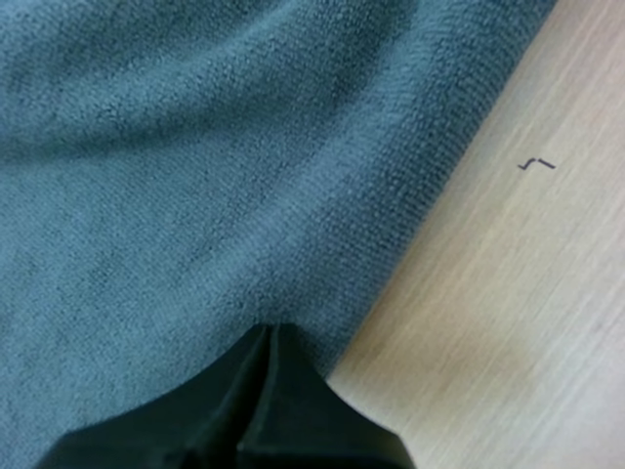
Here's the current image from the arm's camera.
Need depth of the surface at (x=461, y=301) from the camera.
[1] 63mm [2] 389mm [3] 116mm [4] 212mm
[3]
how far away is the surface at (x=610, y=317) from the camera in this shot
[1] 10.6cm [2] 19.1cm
[1]
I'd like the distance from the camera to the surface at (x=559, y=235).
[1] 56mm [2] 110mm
[2]
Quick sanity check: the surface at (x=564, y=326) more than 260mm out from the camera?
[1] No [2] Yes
[1]
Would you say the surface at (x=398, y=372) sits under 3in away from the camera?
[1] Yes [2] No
[2]
